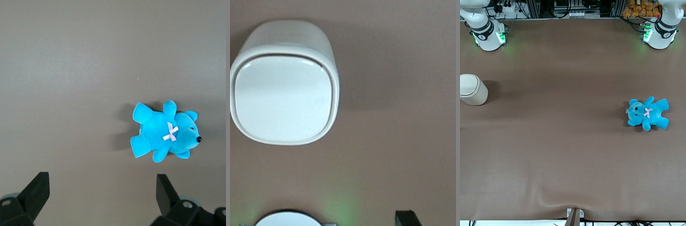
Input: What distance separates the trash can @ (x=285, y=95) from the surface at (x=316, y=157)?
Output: ~9.7 inches
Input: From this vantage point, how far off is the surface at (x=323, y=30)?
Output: ~21.2 inches
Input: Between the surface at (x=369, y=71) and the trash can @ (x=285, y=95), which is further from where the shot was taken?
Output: the surface at (x=369, y=71)
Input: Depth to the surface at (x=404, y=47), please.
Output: ~22.1 inches
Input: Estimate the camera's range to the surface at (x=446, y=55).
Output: ~22.6 inches
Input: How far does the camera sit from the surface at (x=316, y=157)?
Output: ~25.9 inches
